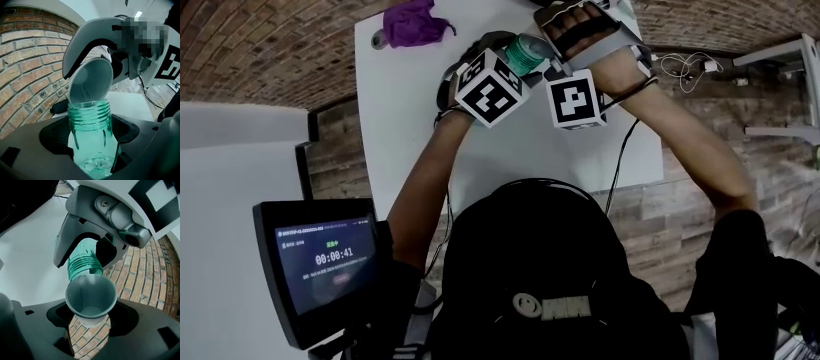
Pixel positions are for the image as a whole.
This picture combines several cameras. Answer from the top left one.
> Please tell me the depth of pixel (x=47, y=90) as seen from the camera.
About 0.26 m
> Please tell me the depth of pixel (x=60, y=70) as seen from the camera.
About 0.34 m
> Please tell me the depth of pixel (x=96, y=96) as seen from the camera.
About 0.11 m
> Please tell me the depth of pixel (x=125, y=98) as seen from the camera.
About 0.34 m
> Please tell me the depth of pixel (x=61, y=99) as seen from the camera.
About 0.37 m
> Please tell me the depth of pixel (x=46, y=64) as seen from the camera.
About 0.24 m
